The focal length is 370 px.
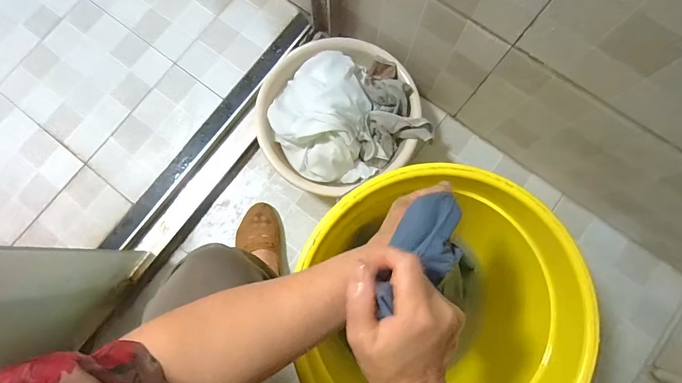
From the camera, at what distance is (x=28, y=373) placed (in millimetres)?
206

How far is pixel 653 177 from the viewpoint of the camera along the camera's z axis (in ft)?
2.002

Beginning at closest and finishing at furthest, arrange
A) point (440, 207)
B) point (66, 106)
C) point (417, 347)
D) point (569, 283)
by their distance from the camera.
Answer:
point (417, 347)
point (440, 207)
point (569, 283)
point (66, 106)

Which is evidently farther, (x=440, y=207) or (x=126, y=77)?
(x=126, y=77)

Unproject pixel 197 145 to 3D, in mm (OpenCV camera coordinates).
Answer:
(-309, -99, 777)

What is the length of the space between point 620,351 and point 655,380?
63 mm

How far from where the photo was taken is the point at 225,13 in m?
0.848

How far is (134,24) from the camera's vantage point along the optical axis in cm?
82.8

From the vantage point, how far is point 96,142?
779mm

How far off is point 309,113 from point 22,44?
2.358ft

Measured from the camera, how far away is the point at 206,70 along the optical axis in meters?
0.818

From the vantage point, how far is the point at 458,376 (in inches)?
25.47

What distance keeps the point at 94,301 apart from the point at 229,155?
36.8cm

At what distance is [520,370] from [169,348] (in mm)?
497

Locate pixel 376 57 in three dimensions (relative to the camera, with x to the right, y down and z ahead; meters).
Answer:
(0.069, -0.266, 0.730)

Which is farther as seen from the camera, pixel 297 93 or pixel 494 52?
pixel 297 93

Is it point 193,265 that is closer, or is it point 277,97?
point 193,265

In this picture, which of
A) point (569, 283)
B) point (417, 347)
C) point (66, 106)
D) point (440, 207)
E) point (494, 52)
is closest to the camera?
point (417, 347)

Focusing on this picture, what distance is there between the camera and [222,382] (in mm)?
275

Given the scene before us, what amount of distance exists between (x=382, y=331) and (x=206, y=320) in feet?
0.433

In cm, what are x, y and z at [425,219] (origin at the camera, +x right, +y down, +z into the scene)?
(7.4, 2.5, 33.3)

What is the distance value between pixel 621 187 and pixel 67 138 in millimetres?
1103

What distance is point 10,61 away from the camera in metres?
0.811
